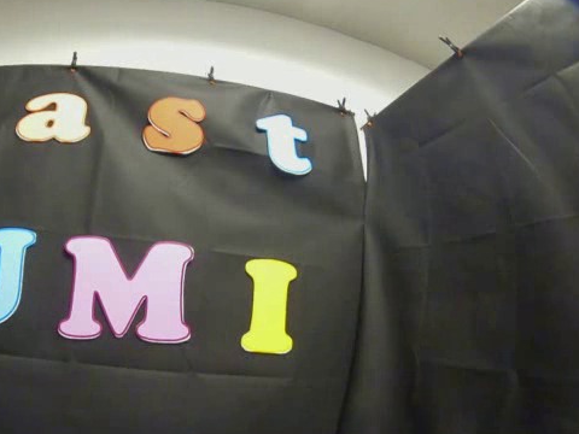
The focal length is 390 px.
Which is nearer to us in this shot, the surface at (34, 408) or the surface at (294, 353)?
surface at (34, 408)

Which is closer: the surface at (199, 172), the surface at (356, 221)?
surface at (199, 172)

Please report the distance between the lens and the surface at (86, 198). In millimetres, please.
999

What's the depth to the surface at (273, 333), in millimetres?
1078

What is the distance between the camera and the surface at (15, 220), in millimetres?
883

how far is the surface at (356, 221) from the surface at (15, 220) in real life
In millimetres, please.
1086

